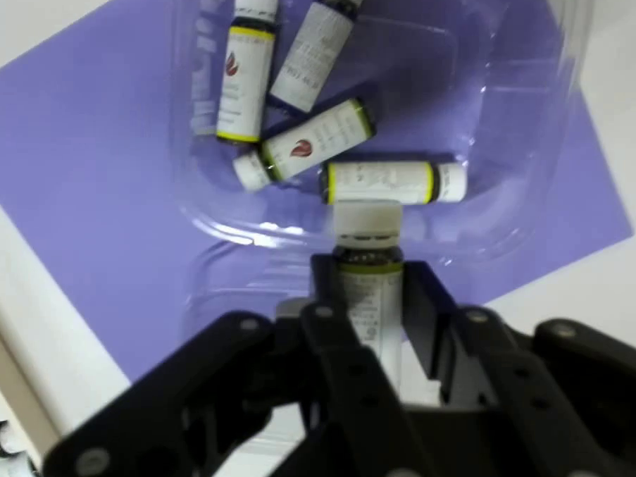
Comparing pixel [497, 342] with pixel [145, 127], the nearer to the camera is pixel [497, 342].
Going straight from pixel [145, 127] to pixel [497, 342] covers 9in.
Out of pixel [205, 366] and pixel [494, 157], closest to the camera is pixel [205, 366].
In camera coordinates, pixel [573, 54] has a depth of 12in.
Pixel [608, 107] is at a depth of 12in.
